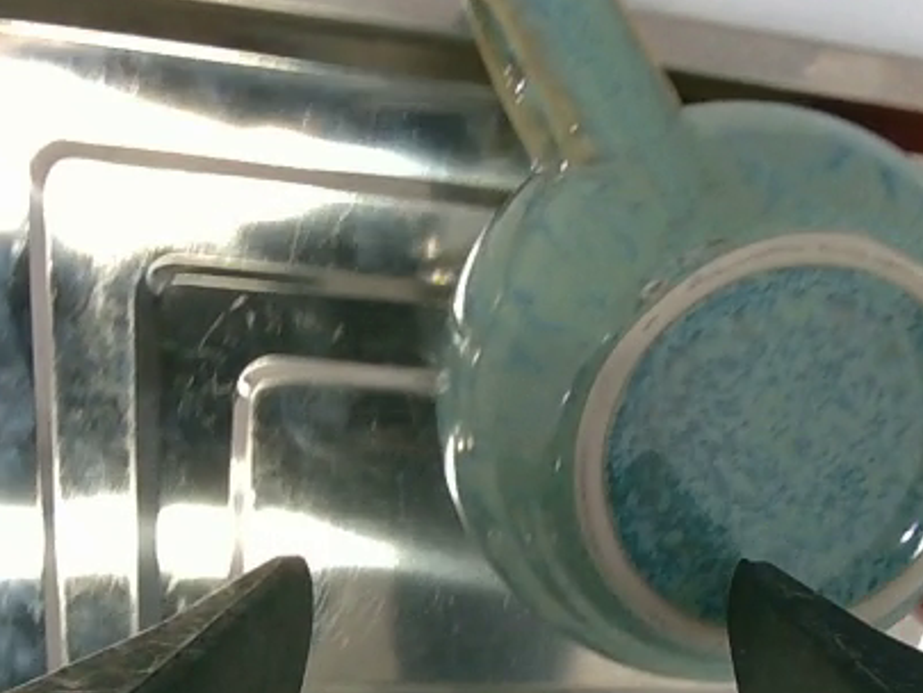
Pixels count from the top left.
[request] Can you tell me whether moving the gripper 1.3 inches forward would bring its fingertips beyond the tray at x=110, y=263? Reply YES or NO.
[reply] NO
[request] Relative to the tray at x=110, y=263, which way is the teal mug at x=734, y=377 in the photo: right or left?
[reply] right
[request] Which way in the image, up or down, should the robot move the teal mug at x=734, y=377 to put it at the tray at x=110, y=263?
[reply] up
[request] Would the gripper fingertips undershoot the teal mug at x=734, y=377 given a forward move of 1.4 inches? Reply YES or NO.
[reply] NO
